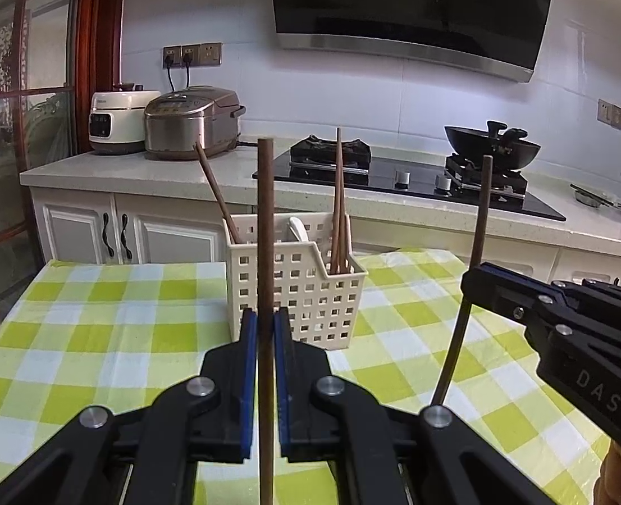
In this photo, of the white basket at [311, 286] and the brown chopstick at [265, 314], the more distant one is the white basket.
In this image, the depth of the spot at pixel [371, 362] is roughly 0.39 m.
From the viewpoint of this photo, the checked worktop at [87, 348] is 0.34 m away.
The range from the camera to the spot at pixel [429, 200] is 0.72 m.
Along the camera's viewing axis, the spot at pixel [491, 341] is 0.44 m out.
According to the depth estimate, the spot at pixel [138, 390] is 0.31 m from the camera.
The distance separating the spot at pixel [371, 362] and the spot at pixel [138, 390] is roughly 0.26 m.
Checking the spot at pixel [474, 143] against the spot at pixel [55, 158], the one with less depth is the spot at pixel [474, 143].
